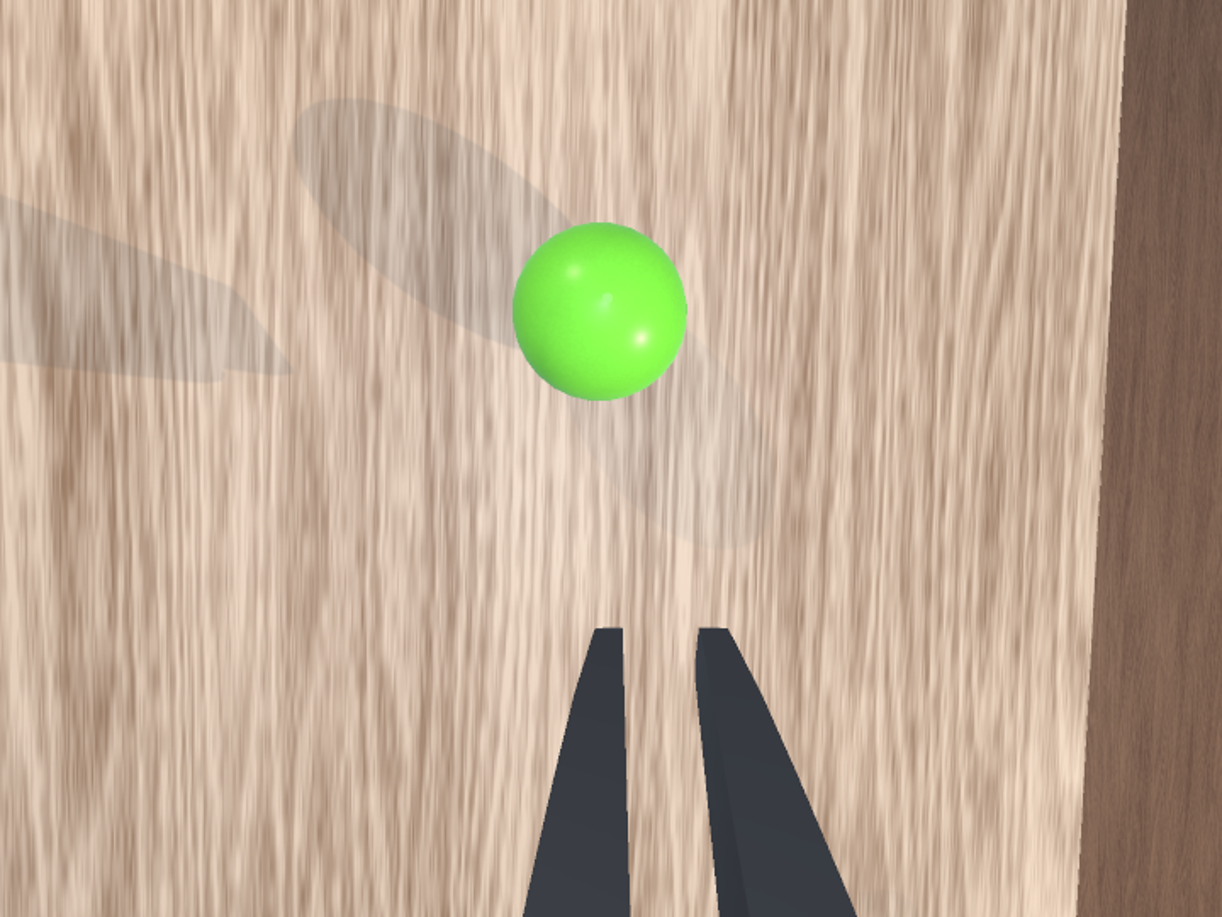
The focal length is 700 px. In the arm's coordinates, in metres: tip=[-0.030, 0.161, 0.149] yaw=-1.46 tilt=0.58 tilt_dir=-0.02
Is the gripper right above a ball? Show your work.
Ball: pixel (599, 311)
Where the gripper would land: (625, 580)
Error right in the image ≈ -0.010 m
Error up in the image ≈ 0.069 m
Image right, in the arm's axes = (cos(yaw), sin(yaw)) = (cos(-1.46), sin(-1.46)) = (0.111, -0.994)
Image up, in the arm's axes = (-sin(yaw), cos(yaw)) = (0.994, 0.111)
Move = error right · image right + error up · image up = -0.010 · (0.111, -0.994) + 0.069 · (0.994, 0.111) = (0.067, 0.018) m
New position = tip + move = (-0.030, 0.161) + (0.067, 0.018) = (0.037, 0.179) m
Distance to move = √(0.067² + 0.018²) = 0.069 m
Lined up (within 0.02 m)? 0.069 ≥ 0.02, so no
